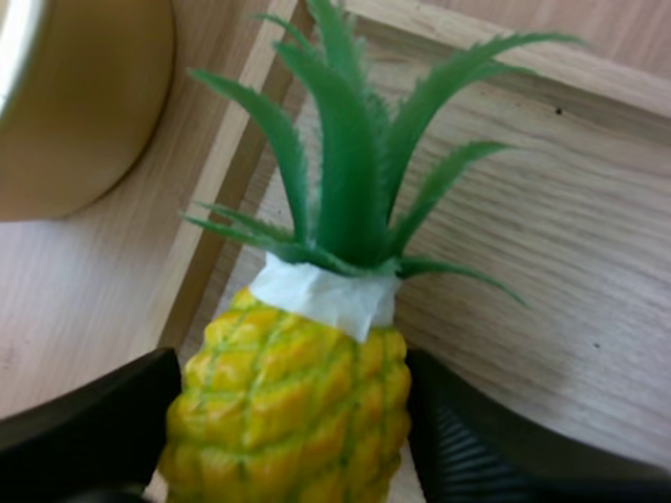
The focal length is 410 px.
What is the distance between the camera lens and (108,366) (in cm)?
16.8

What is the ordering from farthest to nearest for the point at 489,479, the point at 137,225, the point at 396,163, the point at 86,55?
the point at 137,225 > the point at 86,55 > the point at 396,163 > the point at 489,479

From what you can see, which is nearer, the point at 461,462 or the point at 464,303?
the point at 461,462

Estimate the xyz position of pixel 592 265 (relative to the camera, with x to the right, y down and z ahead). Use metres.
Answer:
(0.071, 0.003, 0.112)

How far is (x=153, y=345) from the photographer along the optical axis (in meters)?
0.134

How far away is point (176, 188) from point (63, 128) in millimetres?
49

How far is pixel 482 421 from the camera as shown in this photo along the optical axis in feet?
0.241

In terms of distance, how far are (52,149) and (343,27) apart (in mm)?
91

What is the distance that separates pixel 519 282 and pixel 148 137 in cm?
14.1

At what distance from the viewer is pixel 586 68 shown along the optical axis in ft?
0.323

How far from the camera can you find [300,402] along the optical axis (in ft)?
0.251

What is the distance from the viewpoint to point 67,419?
2.77 inches

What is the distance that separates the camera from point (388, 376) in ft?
0.281

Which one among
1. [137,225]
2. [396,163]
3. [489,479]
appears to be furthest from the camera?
[137,225]

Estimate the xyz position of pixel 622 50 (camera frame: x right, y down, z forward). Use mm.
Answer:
(82, -59, 116)

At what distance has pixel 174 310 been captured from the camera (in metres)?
0.134

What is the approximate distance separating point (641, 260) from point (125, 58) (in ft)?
0.524

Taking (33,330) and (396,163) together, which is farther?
(33,330)

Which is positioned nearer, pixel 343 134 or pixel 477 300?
pixel 343 134

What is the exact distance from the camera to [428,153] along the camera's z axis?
0.406 ft

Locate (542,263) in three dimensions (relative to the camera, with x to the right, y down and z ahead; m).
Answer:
(0.058, 0.002, 0.115)

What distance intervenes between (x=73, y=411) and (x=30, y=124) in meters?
0.072

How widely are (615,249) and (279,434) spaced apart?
100 mm
